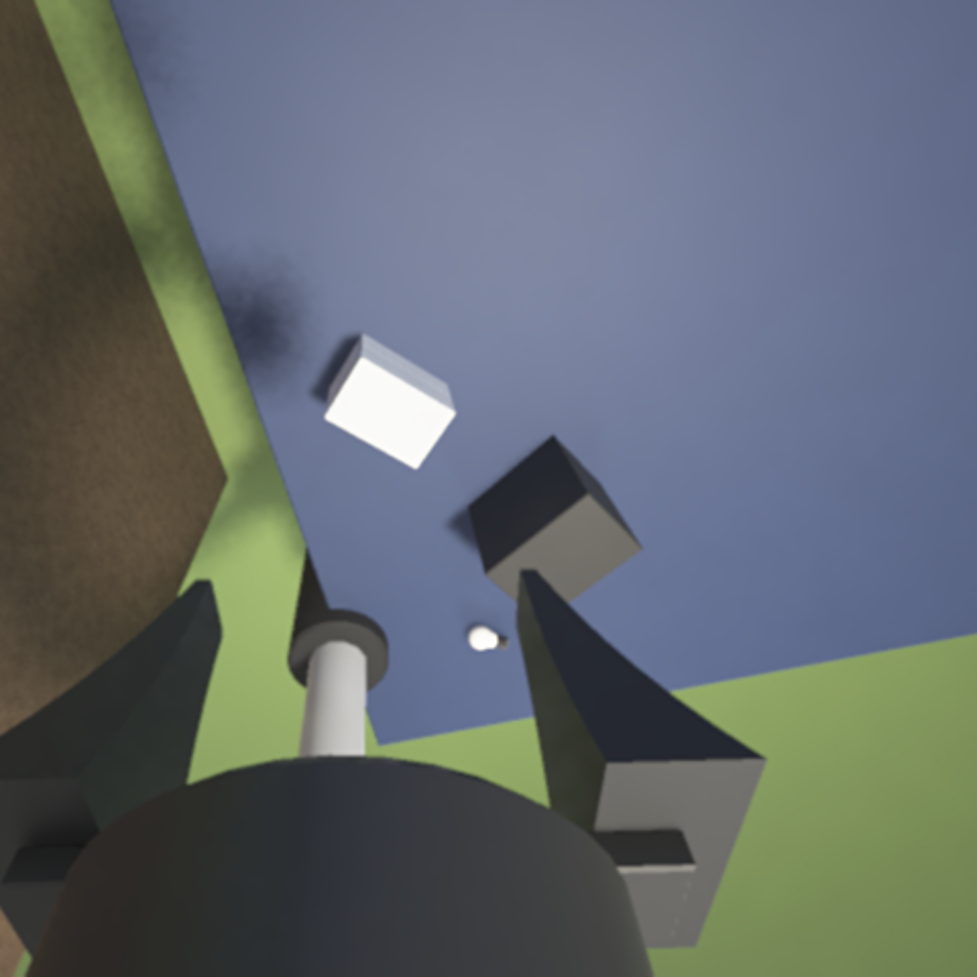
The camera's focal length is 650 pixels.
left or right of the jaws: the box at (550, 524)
My answer: right.
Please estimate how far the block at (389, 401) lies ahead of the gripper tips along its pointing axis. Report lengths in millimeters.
Roughly 271 mm ahead of the tips.
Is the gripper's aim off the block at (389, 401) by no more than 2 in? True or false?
False
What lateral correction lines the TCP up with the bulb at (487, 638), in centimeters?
From here, 8.8 cm to the right.
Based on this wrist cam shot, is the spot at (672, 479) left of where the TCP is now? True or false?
False
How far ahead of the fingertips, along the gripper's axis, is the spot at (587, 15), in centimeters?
33.9 cm.
